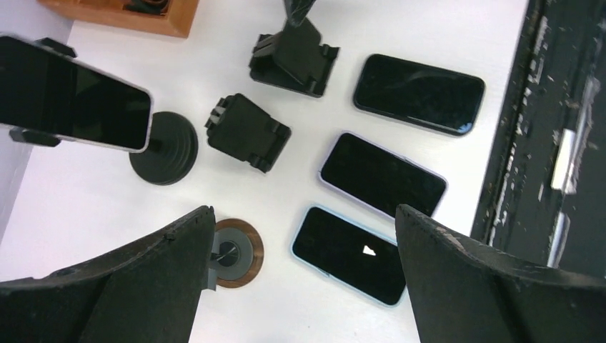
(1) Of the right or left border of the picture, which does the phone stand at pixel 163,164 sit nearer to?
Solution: left
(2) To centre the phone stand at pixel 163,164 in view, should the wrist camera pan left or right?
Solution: left
